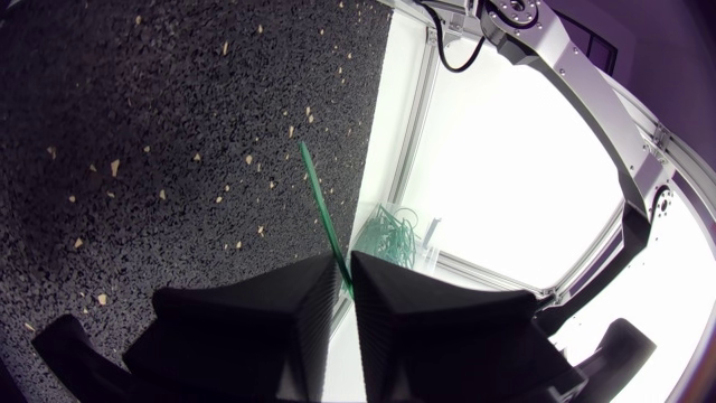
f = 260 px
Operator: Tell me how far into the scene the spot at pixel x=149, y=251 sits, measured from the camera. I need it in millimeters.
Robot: About 84 millimeters.
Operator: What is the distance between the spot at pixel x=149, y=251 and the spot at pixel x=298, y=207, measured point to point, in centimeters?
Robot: About 13.4 centimeters.
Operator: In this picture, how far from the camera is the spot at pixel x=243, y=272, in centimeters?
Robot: About 16.4 centimeters.
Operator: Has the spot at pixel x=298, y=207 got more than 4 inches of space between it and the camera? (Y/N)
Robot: Y.
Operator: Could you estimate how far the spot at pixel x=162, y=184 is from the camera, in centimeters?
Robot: About 8.4 centimeters.
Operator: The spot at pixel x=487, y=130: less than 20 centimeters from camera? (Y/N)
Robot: N.
